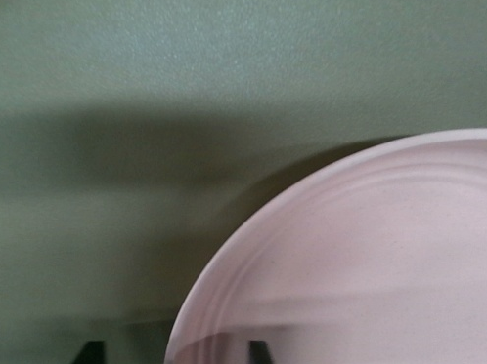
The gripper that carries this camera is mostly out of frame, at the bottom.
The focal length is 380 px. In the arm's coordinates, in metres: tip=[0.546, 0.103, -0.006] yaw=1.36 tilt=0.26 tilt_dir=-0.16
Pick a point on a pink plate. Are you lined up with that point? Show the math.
Pink plate: pixel (369, 274)
Going straight down, the gripper lands at: (175, 358)
Offset right in the picture: about 0.081 m
Offset up in the picture: about 0.037 m
Picture right, in the arm's axes = (cos(yaw), sin(yaw)) = (cos(1.36), sin(1.36)) = (0.209, 0.978)
Picture up, in the arm's axes = (-sin(yaw), cos(yaw)) = (-0.978, 0.209)
Move = offset right * picture right + offset up * picture up = 0.081 * (0.209, 0.978) + 0.037 * (-0.978, 0.209) = (-0.019, 0.087) m
Target = tip + move = (0.546, 0.103) + (-0.019, 0.087) = (0.527, 0.190) m
Distance to move = sqrt((-0.019)^2 + 0.087^2) = 0.089 m
Lined up (within 0.02 m)? 0.089 >= 0.02, so no
